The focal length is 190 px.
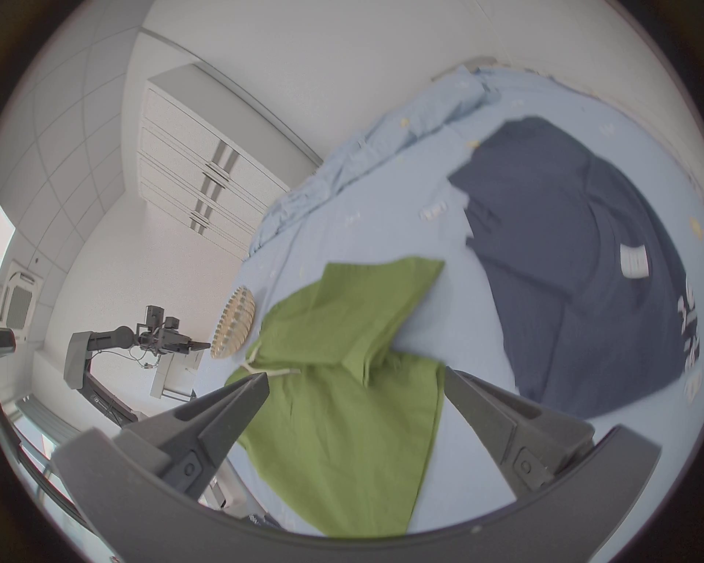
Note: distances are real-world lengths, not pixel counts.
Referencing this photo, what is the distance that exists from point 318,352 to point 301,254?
402 mm

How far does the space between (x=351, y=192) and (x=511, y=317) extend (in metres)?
0.549

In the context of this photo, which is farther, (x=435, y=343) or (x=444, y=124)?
(x=444, y=124)

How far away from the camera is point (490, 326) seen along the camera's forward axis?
0.170 m

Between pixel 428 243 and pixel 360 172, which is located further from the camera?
pixel 360 172

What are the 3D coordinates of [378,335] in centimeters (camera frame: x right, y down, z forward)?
(2.8, 5.6, 19.3)

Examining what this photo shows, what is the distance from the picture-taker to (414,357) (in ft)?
0.661

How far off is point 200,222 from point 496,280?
2.535 meters

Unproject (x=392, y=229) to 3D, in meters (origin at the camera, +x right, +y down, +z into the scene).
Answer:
(0.078, -0.101, 0.352)

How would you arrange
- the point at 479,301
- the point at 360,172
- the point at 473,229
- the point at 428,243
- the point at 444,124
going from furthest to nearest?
the point at 360,172 → the point at 444,124 → the point at 428,243 → the point at 473,229 → the point at 479,301

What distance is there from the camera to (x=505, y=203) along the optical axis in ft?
0.671

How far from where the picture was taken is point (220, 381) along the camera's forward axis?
58.4 centimetres

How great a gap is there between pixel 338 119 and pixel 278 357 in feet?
5.546

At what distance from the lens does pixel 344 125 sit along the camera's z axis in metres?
1.258

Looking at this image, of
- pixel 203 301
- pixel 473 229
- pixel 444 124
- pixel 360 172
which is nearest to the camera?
pixel 473 229

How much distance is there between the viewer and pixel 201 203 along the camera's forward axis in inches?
59.08

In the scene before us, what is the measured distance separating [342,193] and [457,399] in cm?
66.4

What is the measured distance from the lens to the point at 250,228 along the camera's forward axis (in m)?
1.774

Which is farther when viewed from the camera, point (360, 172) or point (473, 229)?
point (360, 172)

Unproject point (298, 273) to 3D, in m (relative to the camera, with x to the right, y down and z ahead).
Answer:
(-0.150, -0.024, 0.532)

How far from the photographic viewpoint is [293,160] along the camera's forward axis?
1382 mm

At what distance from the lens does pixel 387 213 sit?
0.388 m

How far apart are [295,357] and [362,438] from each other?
0.144 metres
